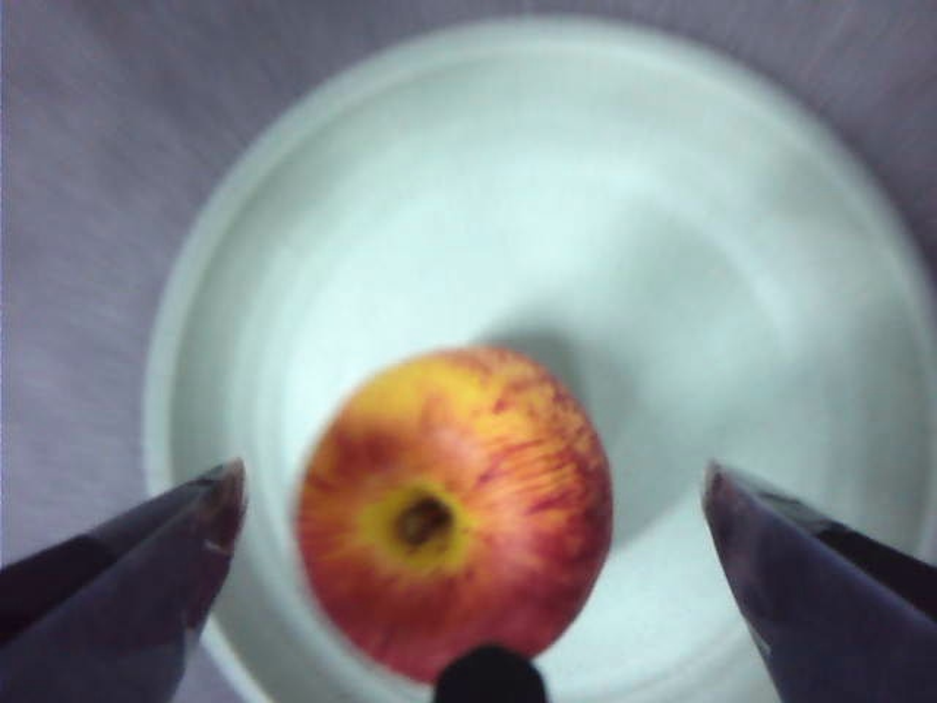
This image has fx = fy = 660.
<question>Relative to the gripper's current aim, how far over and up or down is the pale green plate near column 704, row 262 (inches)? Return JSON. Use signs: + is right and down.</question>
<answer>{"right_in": 2.4, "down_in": -1.2}</answer>
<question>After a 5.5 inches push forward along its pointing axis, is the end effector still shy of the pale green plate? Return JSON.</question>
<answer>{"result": false}</answer>
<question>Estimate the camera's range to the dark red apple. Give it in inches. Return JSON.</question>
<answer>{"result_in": 4.8}</answer>
